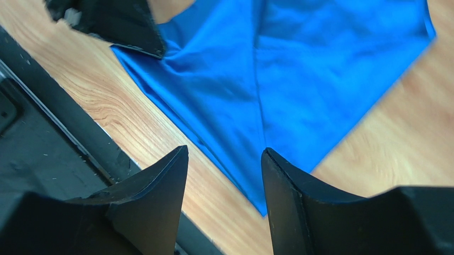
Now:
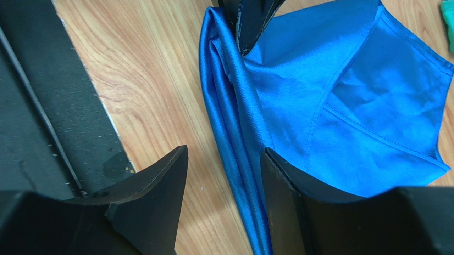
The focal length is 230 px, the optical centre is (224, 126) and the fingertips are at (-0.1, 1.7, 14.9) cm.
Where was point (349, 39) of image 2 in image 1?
out of view
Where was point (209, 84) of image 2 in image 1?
[145, 88]
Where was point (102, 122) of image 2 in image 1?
[102, 133]
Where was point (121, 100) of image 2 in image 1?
[105, 117]
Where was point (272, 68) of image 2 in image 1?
[184, 48]
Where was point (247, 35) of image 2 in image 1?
[148, 43]
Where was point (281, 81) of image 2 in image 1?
[201, 54]
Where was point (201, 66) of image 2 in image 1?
[134, 80]
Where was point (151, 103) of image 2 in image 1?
[122, 111]
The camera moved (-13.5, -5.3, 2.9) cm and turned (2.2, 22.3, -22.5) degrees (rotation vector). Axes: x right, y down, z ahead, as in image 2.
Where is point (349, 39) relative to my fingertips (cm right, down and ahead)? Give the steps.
In image 1: out of view, so can't triangulate
Depth ~ 19.4 cm
Right of the camera ~ 10.7 cm
Down from the camera ~ -7.5 cm
Offset = (right, down, depth) - fingertips = (10.7, -7.5, 19.4) - (-0.1, 1.7, 14.9) = (10.8, -9.2, 4.5) cm
Would the fingertips close on that exact spot? no
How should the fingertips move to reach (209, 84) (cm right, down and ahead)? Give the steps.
In image 1: (145, 88)
Lens distortion: small
Without the rotation = (145, 88) rotated by (-2.2, -22.3, 22.5) degrees = (53, 36)
Shift in x = 53 - 209 = -156 px
Pixels from centre = 53 - 224 = -171 px
Depth = (focal length * move right - pixels from centre * move ahead) / shift = (230 * (-13.5) - (-171) * 2.9) / (-156) = (-3105 - (-495.9)) / (-156) = -2609.1 / (-156) = 16.7 cm
Right of the camera = (x - centre x) * depth / focal length = (209 - 224) * 16.7 / 230 = -1.1 cm
Down from the camera = (y - centre y) * depth / focal length = (84 - 126) * 16.7 / 230 = -3.0 cm
Offset = (right, down, depth) - fingertips = (-1.1, -3.0, 16.7) - (-0.1, 1.7, 14.9) = (-1.0, -4.7, 1.8) cm
Would the fingertips close on that exact spot? no
